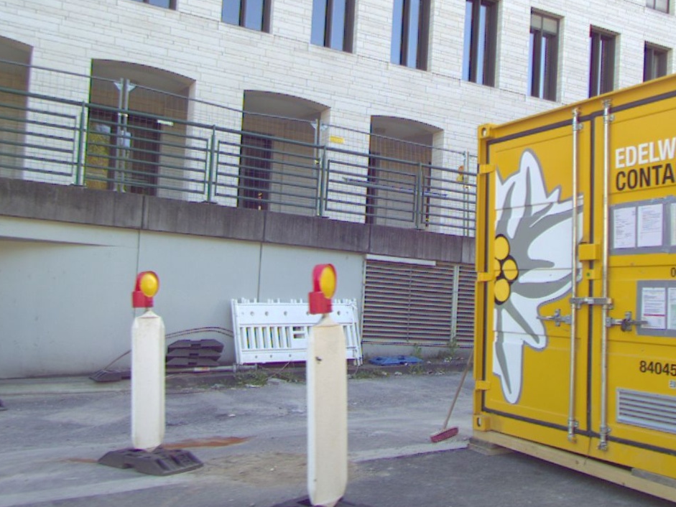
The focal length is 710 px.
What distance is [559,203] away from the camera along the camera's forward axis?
5.59m

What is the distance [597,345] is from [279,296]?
6.97 m

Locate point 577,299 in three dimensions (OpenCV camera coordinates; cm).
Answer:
(180, 34, 538)

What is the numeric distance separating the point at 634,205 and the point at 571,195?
58 centimetres

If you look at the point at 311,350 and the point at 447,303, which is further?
the point at 447,303

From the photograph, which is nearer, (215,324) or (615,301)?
(615,301)

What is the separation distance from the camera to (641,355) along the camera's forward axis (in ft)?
16.0

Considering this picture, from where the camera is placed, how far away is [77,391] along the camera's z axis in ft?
29.5

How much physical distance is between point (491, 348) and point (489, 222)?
106 cm

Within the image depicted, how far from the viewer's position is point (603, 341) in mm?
5154

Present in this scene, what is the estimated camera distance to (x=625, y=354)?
498 centimetres

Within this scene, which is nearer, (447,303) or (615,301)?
(615,301)

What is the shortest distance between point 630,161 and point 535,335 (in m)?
1.51

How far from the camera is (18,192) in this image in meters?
9.48

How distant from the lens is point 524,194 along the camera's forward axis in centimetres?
594

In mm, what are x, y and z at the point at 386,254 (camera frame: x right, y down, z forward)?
(844, 23, 12597)

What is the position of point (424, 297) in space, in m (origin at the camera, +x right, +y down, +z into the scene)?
(1.59, 0.79, 13.06)

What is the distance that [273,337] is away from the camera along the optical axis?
11.2 m

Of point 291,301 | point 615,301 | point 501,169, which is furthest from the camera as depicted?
point 291,301

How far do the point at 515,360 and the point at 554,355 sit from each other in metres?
0.42

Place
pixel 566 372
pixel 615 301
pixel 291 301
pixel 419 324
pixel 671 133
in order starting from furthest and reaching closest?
pixel 419 324 > pixel 291 301 > pixel 566 372 > pixel 615 301 > pixel 671 133

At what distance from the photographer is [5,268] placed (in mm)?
9785

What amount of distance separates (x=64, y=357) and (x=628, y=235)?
7832mm
